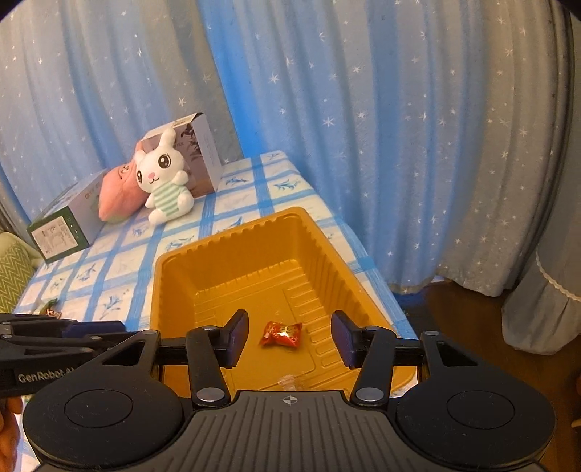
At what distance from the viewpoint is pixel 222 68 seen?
62.2 centimetres

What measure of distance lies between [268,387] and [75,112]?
1.04m

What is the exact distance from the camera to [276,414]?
0.05 meters

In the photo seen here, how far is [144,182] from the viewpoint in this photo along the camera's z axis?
506 millimetres

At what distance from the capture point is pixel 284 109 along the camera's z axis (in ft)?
2.28

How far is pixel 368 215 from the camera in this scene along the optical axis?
0.85 m

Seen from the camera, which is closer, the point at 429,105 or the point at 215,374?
the point at 215,374

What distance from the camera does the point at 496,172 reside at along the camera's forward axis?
2.409ft

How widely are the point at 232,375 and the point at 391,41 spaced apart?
816 mm

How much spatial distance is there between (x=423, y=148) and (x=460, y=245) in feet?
1.65

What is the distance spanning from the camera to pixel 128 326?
1.131 ft

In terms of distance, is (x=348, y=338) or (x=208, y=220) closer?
(x=348, y=338)

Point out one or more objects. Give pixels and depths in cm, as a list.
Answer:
- white plush rabbit [163,181]: 50.2 cm
- pink plush toy [116,192]: 56.2 cm
- golden tray [174,286]: 33.2 cm
- red-wrapped candy [280,334]: 27.3 cm

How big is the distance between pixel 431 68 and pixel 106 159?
1.13 meters

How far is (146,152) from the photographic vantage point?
21.04 inches

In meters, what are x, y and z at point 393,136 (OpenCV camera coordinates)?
(0.307, -0.337, 0.709)

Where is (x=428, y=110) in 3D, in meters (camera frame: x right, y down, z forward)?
(0.410, -0.416, 0.649)

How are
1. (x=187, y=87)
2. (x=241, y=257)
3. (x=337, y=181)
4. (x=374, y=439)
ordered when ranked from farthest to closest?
(x=337, y=181), (x=187, y=87), (x=241, y=257), (x=374, y=439)
